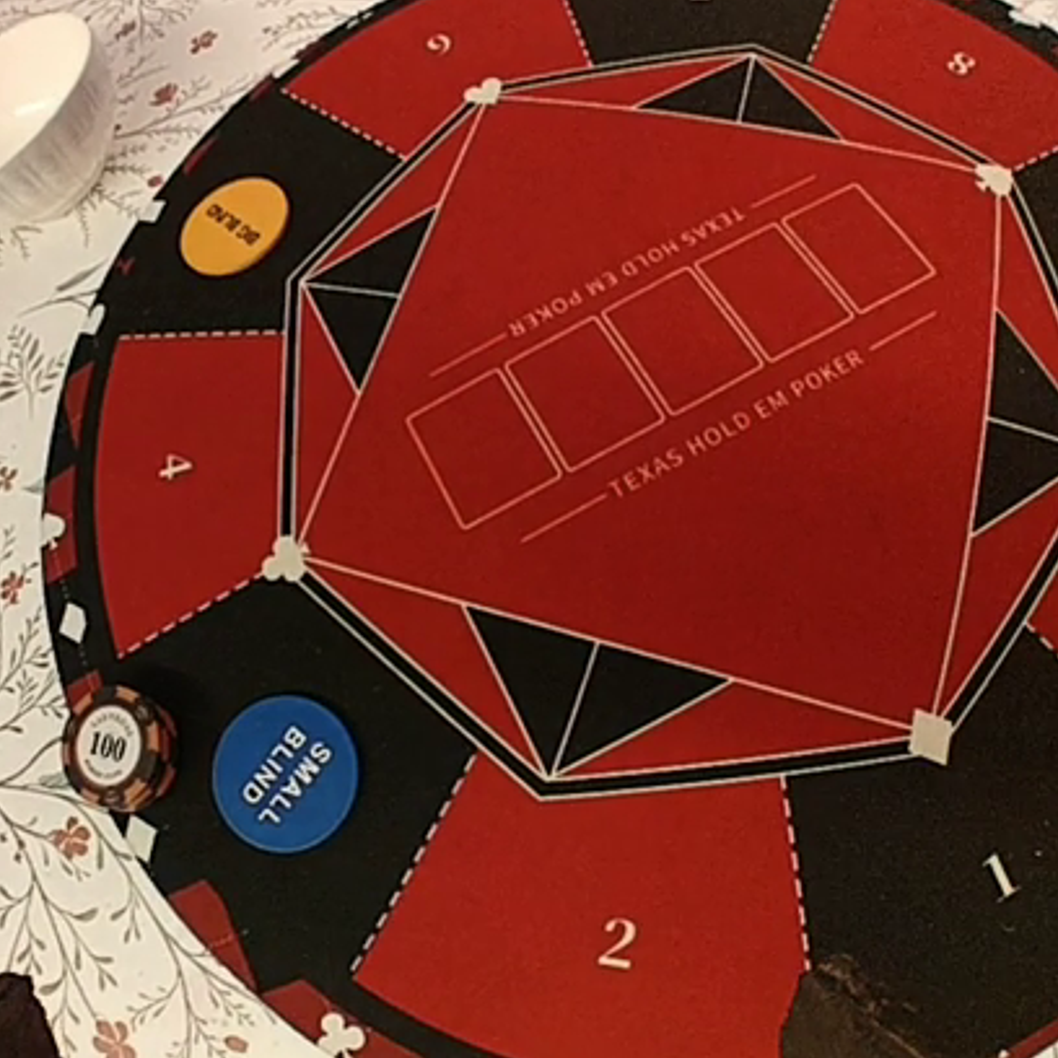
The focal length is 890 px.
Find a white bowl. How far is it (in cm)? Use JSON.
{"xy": [3, 94], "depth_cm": 36.6}
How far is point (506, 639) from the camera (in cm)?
25.9
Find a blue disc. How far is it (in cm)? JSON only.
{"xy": [286, 761], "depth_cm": 26.5}
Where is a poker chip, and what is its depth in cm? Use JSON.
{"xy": [120, 737], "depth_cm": 27.1}
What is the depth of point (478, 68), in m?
0.330
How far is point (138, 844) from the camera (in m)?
0.276
